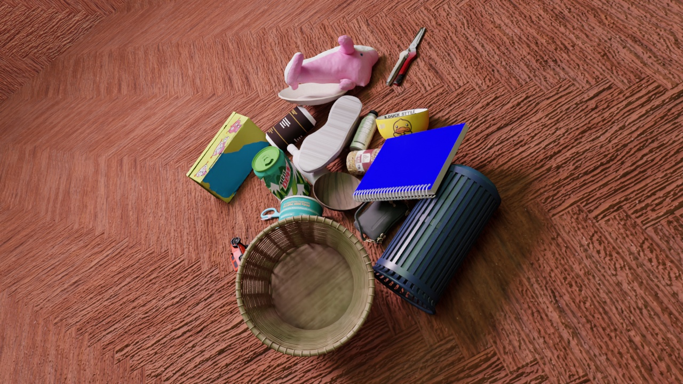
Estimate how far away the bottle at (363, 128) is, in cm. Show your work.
Edge pixels: (374, 110), (357, 150)
Physical size ≈ 10.5 cm
Size in pixels = √((374 - 357)² + (150 - 110)²) = 43 px
Focal length ≈ 490 px
Depth = focal length × physical size / size in pixels = 490 × 10.5 / 43 = 119.7 cm
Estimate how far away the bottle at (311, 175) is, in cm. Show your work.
Edge pixels: (288, 144), (319, 177)
Physical size ≈ 11.1 cm
Size in pixels = √((319 - 288)² + (177 - 144)²) = 45 px
Depth = focal length × physical size / size in pixels = 490 × 11.1 / 45 = 120.9 cm
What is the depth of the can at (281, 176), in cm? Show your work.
Edge pixels: (266, 147), (308, 196)
Physical size ≈ 15.3 cm
Size in pixels = √((308 - 266)² + (196 - 147)²) = 65 px
Depth = focal length × physical size / size in pixels = 490 × 15.3 / 65 = 115.3 cm
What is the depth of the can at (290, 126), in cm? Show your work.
Edge pixels: (272, 145), (309, 113)
Physical size ≈ 13.1 cm
Size in pixels = √((309 - 272)² + (145 - 113)²) = 49 px
Depth = focal length × physical size / size in pixels = 490 × 13.1 / 49 = 131.0 cm
